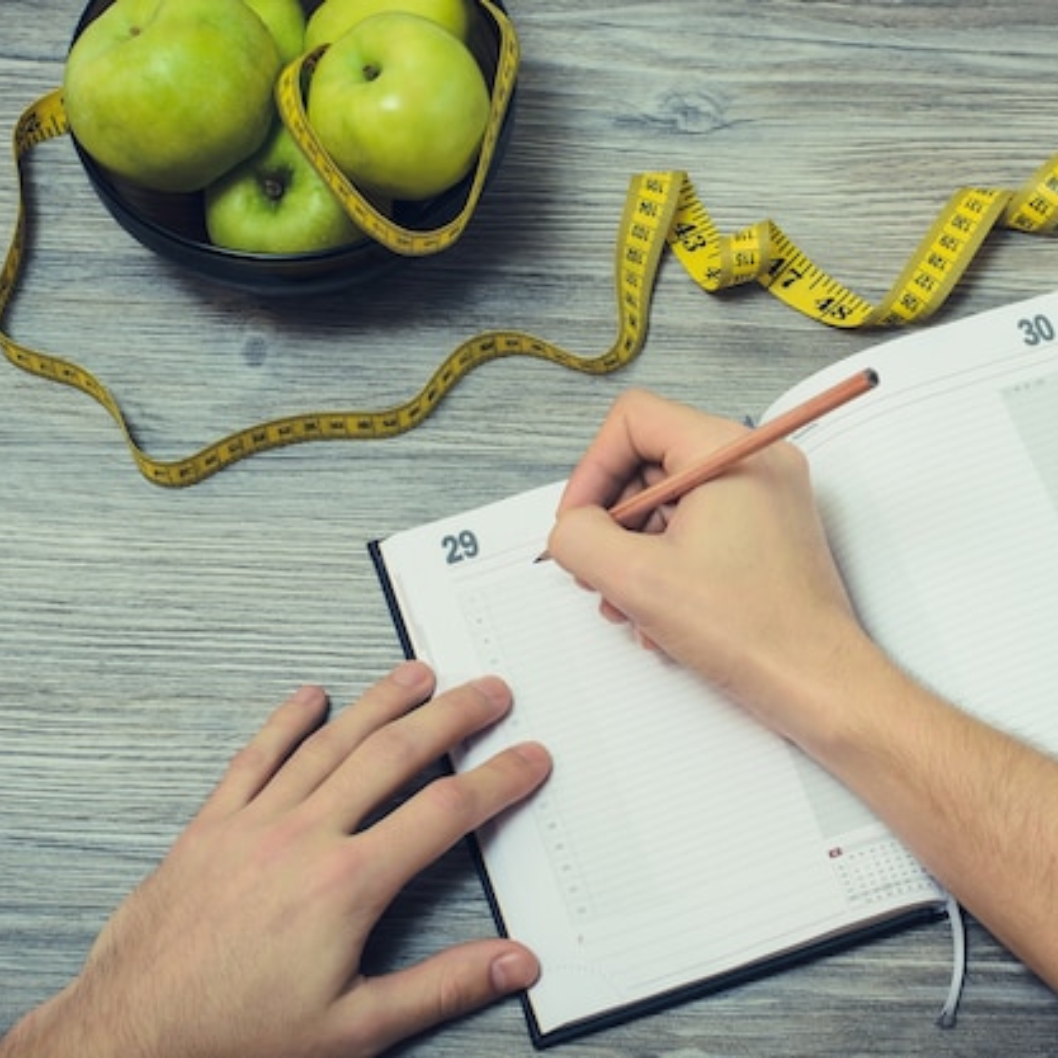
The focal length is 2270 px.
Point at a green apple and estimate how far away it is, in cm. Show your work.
Location: (399, 105)
Edge pixels: (353, 26), (445, 189)
Size in the image = √((445 − 353)² + (189 − 26)²) = 187 px
Physical size ≈ 6.7 cm
Depth = focal length × physical size ÷ size in the image = 2270 × 6.7 ÷ 187 = 81.3 cm
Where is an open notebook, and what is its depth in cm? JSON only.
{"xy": [957, 579], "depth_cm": 83.6}
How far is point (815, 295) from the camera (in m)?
0.897
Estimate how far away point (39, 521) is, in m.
0.855
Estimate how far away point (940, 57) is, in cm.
94.5
